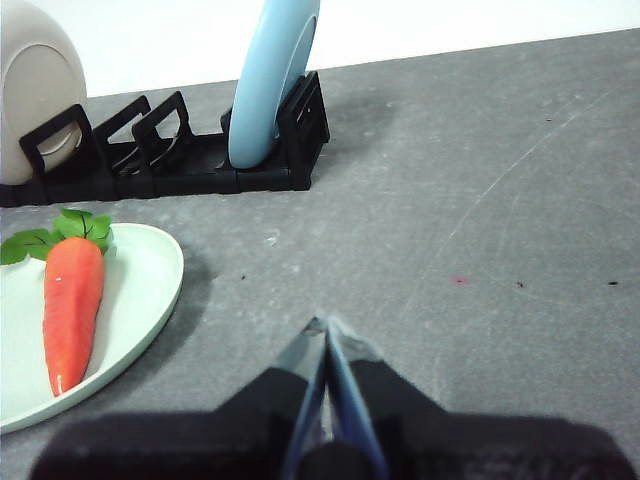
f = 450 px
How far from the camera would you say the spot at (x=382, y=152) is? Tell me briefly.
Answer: Its depth is about 46.7 cm.
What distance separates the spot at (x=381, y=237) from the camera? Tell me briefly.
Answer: It's roughly 35.0 cm from the lens.
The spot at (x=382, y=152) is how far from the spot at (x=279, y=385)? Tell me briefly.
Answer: 40.2 cm or so.
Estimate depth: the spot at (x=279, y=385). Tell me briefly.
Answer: It's about 8.8 cm away.
